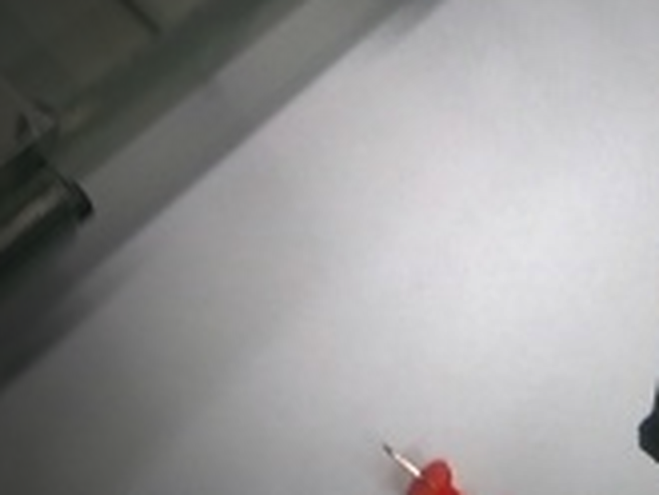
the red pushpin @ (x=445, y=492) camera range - 6.1 inches
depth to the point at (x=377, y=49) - 7.4 inches
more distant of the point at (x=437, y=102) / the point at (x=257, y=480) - the point at (x=437, y=102)
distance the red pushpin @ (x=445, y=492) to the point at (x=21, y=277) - 3.3 inches
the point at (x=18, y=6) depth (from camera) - 6.3 inches
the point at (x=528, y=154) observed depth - 7.6 inches
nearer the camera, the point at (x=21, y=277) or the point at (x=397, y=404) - the point at (x=21, y=277)
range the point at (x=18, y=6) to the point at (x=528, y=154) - 4.3 inches
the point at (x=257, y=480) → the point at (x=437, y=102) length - 3.5 inches
